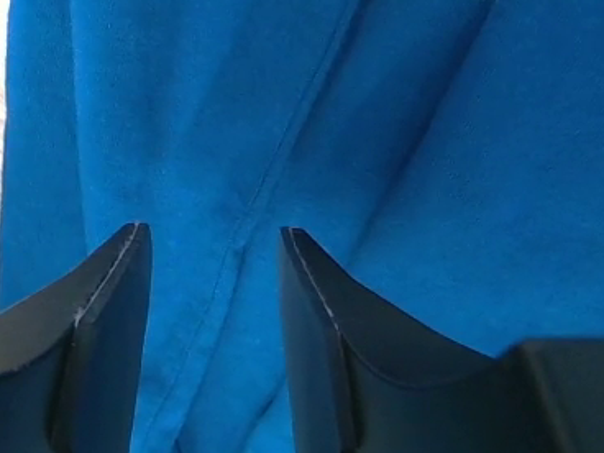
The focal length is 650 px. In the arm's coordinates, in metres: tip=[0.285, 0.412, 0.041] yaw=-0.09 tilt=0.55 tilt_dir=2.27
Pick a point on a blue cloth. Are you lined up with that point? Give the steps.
Blue cloth: pixel (517, 161)
Spot straight below the gripper: (236, 204)
Error right in the image ≈ 0.061 m
Error up in the image ≈ 0.027 m
Image right, in the arm's axes = (cos(yaw), sin(yaw)) = (cos(-0.09), sin(-0.09)) = (0.996, -0.090)
Image up, in the arm's axes = (-sin(yaw), cos(yaw)) = (0.090, 0.996)
Move = error right · image right + error up · image up = 0.061 · (0.996, -0.090) + 0.027 · (0.090, 0.996) = (0.063, 0.021) m
Goal = tip + move = (0.285, 0.412) + (0.063, 0.021) = (0.348, 0.433) m
Distance to move = √(0.063² + 0.021²) = 0.066 m
Lined up (within 0.02 m)? 0.066 ≥ 0.02, so no
